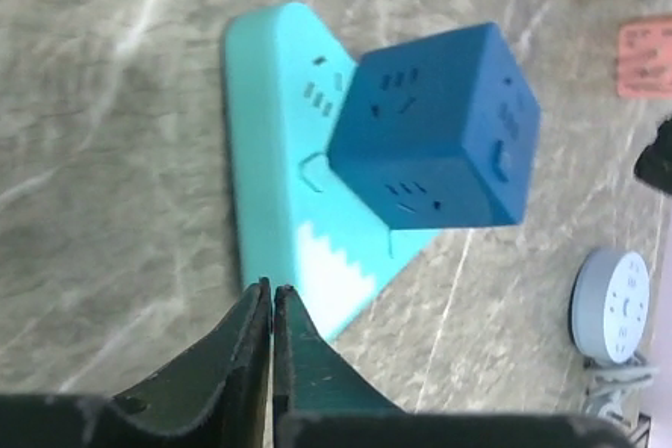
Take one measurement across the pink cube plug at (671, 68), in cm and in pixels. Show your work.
True span ~ 6.3 cm
Endpoints: (671, 15), (671, 97)
Span in pixels = 97 - 15 = 82 px
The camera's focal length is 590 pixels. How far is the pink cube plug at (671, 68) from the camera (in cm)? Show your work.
Distance from the camera = focal length * true span / span in pixels = 590 * 6.3 / 82 = 45.3 cm
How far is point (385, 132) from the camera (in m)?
0.221
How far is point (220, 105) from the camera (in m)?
0.245
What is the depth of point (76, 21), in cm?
20.1
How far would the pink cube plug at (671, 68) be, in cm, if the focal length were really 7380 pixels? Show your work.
Distance from the camera = focal length * true span / span in pixels = 7380 * 6.3 / 82 = 567.0 cm
